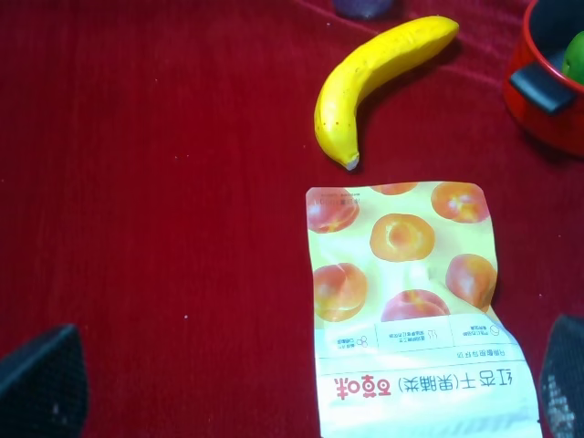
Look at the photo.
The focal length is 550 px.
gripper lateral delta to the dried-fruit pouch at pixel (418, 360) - 7.4 cm right
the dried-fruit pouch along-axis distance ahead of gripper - 18.5 cm
